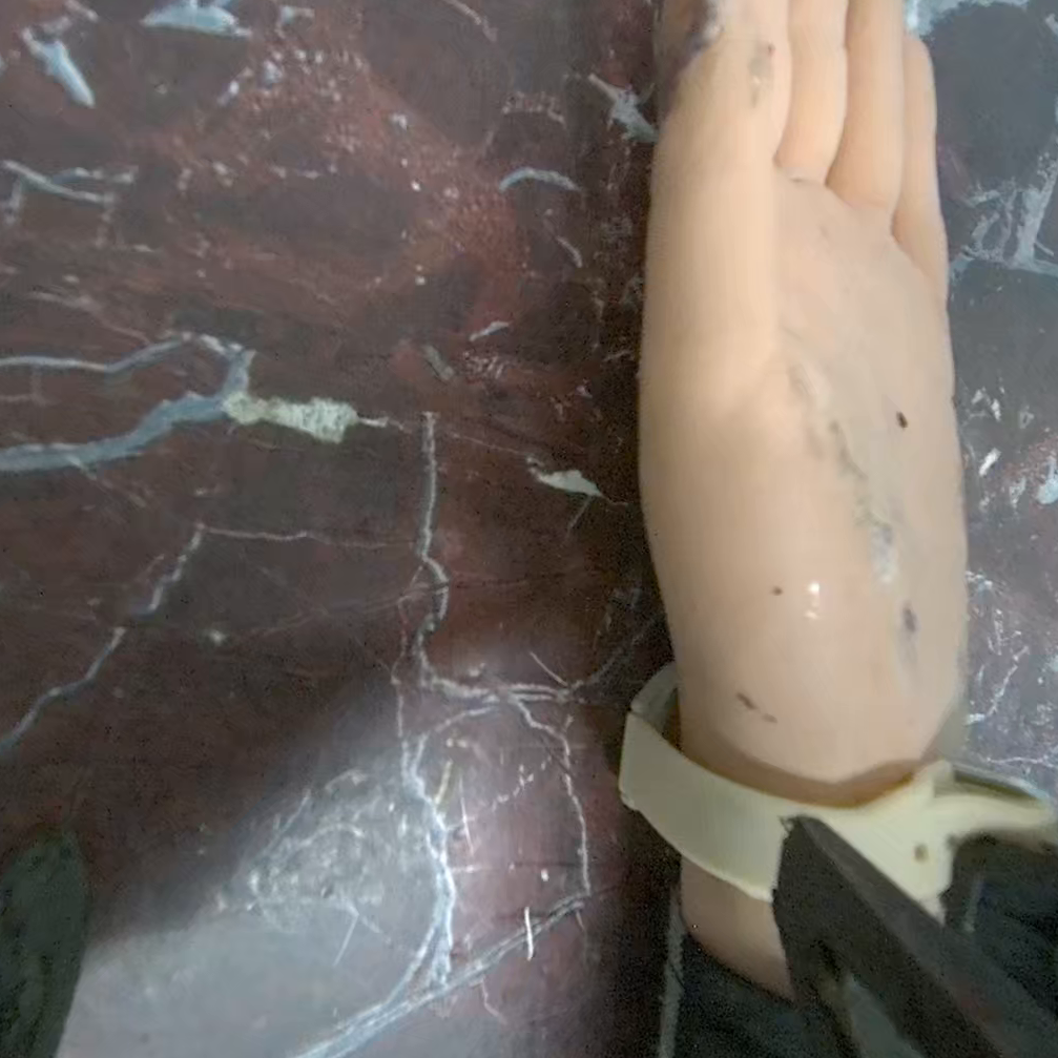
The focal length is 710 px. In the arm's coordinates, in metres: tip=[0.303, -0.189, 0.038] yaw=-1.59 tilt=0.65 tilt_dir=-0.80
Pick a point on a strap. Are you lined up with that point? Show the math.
Strap: pixel (722, 823)
Going straight down, the gripper lands at: (359, 777)
Offset right in the image ≈ 0.050 m
Offset up in the image ≈ -0.006 m
Image right, in the arm's axes = (cos(yaw), sin(yaw)) = (cos(-1.59), sin(-1.59)) = (-0.019, -1.000)
Image up, in the arm's axes = (-sin(yaw), cos(yaw)) = (1.000, -0.019)
Move = offset right * image right + offset up * image up = 0.050 * (-0.019, -1.000) + (-0.006) * (1.000, -0.019) = (-0.007, -0.050) m
Target = tip + move = (0.303, -0.189) + (-0.007, -0.050) = (0.296, -0.239) m
Distance to move = sqrt((-0.007)^2 + (-0.050)^2) = 0.050 m
Lined up (within 0.02 m)? 0.050 >= 0.02, so no
